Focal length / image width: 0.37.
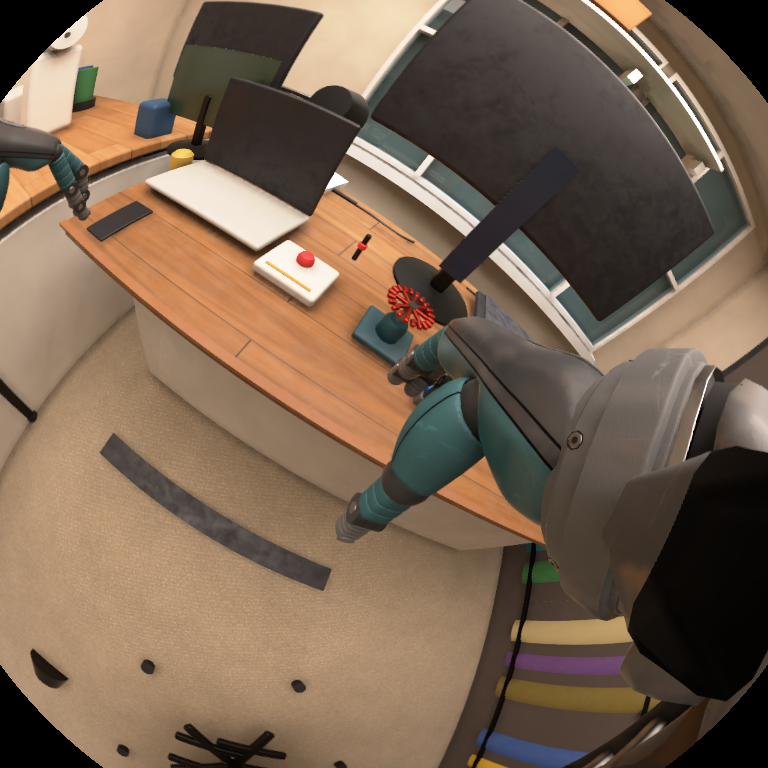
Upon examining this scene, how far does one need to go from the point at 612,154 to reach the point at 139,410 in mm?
1677

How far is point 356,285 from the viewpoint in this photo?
2.127ft

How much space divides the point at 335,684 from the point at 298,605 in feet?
1.359

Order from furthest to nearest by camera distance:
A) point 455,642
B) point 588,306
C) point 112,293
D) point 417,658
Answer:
1. point 455,642
2. point 417,658
3. point 112,293
4. point 588,306

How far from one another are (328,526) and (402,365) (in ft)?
3.500

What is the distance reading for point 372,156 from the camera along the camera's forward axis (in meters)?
1.106

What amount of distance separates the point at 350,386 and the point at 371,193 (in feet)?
4.445

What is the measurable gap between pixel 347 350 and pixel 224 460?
76.7cm

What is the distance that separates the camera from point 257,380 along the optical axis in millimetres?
409

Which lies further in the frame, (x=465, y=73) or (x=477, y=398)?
(x=465, y=73)

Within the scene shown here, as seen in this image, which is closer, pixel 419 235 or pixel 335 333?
pixel 335 333

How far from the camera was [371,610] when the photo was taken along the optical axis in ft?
3.078

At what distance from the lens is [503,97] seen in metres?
0.363

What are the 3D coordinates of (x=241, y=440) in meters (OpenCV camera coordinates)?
(-0.565, 0.224, 1.026)

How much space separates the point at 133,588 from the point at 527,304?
2327 mm

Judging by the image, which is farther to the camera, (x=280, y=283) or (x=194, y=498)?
(x=194, y=498)

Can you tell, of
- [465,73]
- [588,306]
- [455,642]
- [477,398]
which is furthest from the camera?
[455,642]

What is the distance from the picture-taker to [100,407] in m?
0.724

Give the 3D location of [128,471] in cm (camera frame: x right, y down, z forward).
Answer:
(-91.5, 31.3, 70.3)

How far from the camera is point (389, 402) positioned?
53.5cm

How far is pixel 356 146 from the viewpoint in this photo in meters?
1.085

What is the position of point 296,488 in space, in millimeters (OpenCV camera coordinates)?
(-350, 418, 1058)

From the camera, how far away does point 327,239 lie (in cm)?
68.2
